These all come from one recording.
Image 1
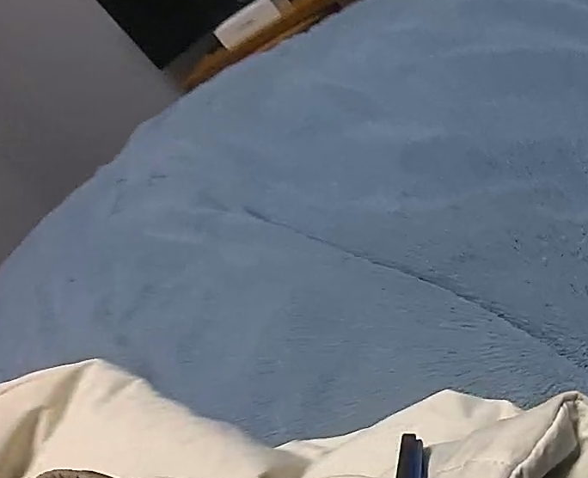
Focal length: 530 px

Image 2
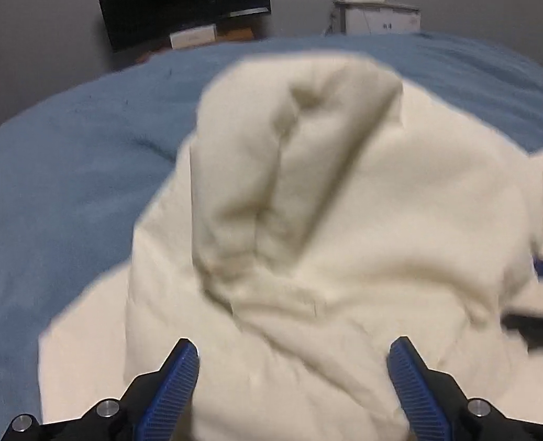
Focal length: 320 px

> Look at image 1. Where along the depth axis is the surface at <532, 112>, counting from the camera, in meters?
Looks like 0.284 m.
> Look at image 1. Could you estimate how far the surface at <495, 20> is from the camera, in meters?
It's 0.389 m away.
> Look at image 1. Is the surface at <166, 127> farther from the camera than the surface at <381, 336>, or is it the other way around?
Farther: the surface at <166, 127>
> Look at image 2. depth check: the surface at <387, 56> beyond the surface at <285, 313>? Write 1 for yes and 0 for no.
1
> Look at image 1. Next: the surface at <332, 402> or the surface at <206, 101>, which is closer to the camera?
The surface at <332, 402>, it seems.
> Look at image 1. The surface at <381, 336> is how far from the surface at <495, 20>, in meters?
Straight line: 0.293 m.
